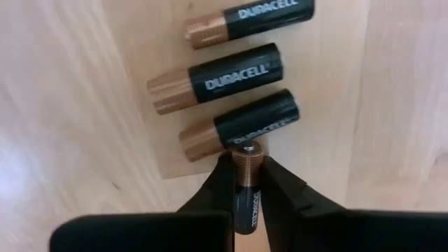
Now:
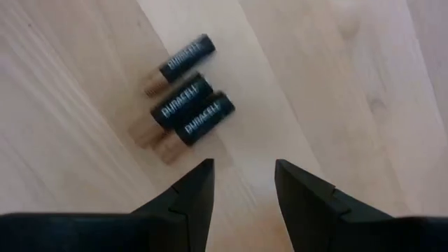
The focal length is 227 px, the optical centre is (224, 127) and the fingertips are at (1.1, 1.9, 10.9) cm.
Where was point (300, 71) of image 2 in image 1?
[388, 94]
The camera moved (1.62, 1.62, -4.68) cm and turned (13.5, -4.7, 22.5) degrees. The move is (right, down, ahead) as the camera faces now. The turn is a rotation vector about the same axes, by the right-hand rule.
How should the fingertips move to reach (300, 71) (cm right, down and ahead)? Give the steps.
Same point in image 1: (388, 94)
Lens distortion: small
Corrected for the turn = (388, 94) rotated by (-13.5, 4.7, -22.5) degrees = (394, 81)
Parallax in x = 394 − 300 = 94 px
Pixels from centre = 394 − 224 = 170 px
Depth = (focal length × move right − pixels from centre × move ahead) / parallax = (227 × 1.62 − 170 × (-4.68)) / 94 = (367.74 − (-795.6)) / 94 = 1163.34 / 94 = 12.4 cm
Right of the camera = (x − centre x) × depth / focal length = (300 − 224) × 12.4 / 227 = 4.2 cm
Down from the camera = (y − centre y) × depth / focal length = (71 − 127) × 12.4 / 227 = -3.1 cm
From the fingertips = (right, down, depth) − fingertips = (4.2, -3.1, 12.4) − (1.1, 1.9, 10.9) = (3.1, -5.0, 1.5) cm
If I closed now, would that point be between the fingertips? no
